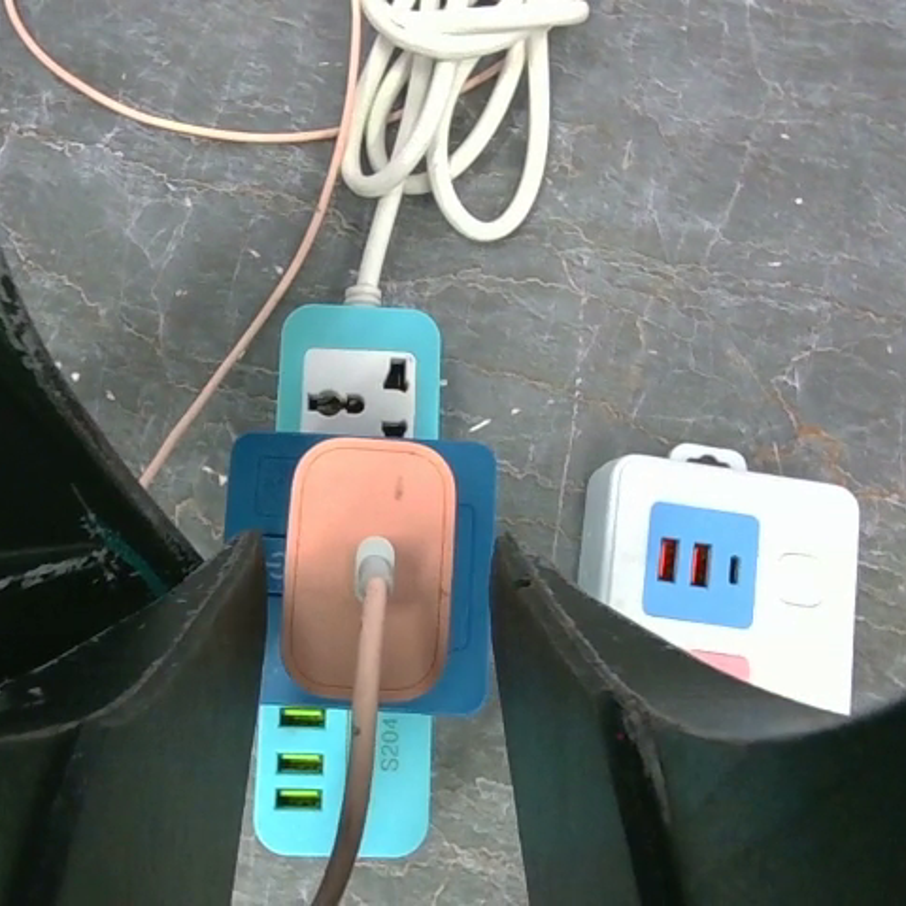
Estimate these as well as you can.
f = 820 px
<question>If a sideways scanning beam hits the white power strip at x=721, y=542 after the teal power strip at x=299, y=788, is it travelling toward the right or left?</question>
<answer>right</answer>
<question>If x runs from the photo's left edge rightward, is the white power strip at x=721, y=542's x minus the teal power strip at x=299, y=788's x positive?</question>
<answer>yes</answer>
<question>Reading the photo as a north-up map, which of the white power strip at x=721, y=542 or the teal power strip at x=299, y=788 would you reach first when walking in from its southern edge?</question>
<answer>the teal power strip</answer>
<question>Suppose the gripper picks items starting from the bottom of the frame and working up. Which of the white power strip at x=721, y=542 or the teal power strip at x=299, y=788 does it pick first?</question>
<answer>the teal power strip</answer>
